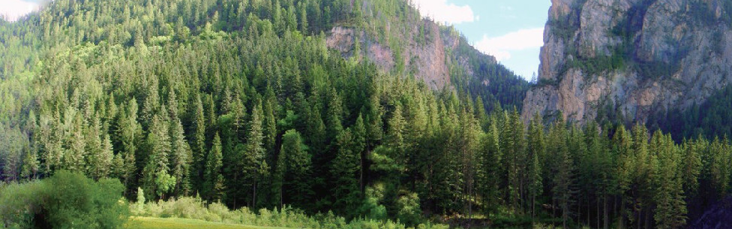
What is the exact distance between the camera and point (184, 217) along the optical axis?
79.5 meters

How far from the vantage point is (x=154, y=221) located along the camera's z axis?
218 feet

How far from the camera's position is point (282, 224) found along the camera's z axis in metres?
79.9

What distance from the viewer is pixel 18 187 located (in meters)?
39.6

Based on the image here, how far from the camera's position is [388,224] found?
77.8 metres

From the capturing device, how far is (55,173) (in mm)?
41779

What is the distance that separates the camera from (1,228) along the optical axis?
37.4m
